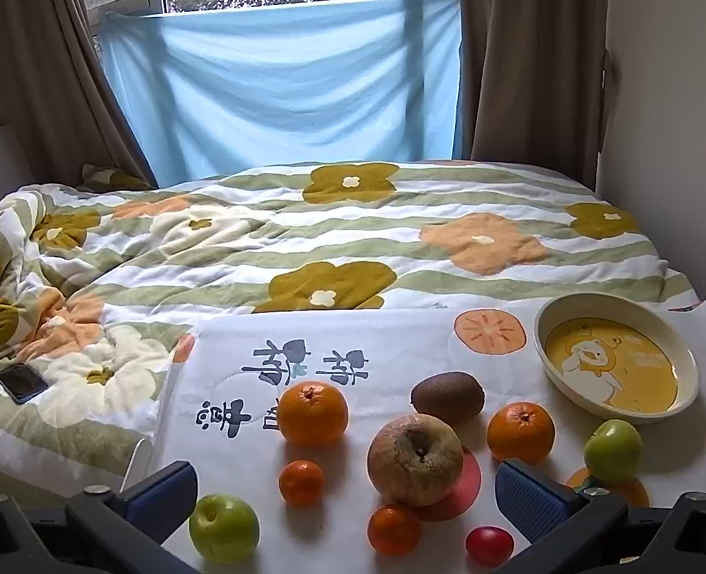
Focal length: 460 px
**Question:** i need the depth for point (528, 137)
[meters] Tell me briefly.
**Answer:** About 1.56 m.

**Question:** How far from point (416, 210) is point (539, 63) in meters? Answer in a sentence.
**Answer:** It comes to 0.80 m.

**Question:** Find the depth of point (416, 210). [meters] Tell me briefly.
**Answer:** Around 1.20 m.

